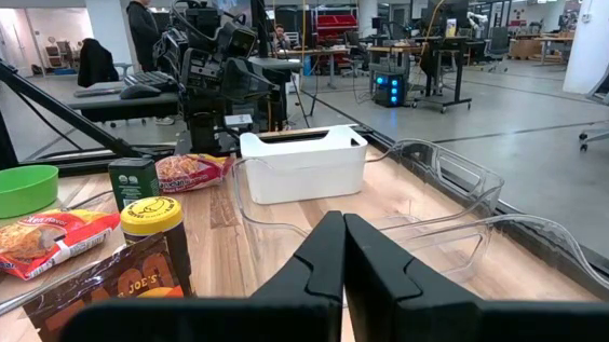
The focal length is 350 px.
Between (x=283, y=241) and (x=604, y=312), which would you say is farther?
(x=283, y=241)

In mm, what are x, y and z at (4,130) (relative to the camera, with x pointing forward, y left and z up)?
(645, 547, 75)

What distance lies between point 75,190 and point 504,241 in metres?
0.681

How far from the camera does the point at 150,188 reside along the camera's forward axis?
50.2cm

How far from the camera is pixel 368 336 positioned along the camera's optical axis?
0.074 meters

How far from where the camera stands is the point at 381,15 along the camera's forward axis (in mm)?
4466

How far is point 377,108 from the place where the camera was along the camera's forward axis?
4.829 meters

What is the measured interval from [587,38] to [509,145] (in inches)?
67.74

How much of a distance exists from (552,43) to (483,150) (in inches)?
119.24

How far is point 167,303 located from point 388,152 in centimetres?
70.9

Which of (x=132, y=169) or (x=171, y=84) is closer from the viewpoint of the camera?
(x=132, y=169)

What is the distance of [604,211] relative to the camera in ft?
7.242

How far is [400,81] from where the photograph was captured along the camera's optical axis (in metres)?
4.635

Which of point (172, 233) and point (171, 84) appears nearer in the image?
point (172, 233)

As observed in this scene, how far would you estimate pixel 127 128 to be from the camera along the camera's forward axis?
1.166 m

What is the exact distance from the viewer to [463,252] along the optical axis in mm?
407

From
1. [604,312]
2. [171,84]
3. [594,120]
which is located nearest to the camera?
[604,312]

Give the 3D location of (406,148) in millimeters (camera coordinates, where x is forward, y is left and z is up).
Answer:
(682, -200, 44)

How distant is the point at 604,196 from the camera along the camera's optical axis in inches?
94.60

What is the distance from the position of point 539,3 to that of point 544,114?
1.740m

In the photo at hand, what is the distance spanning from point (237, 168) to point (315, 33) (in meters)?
4.179

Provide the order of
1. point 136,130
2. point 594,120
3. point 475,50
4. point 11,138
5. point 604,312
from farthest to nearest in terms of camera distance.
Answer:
point 475,50, point 594,120, point 136,130, point 11,138, point 604,312

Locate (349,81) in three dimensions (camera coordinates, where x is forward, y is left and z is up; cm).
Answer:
(524.5, -67.6, 134.7)
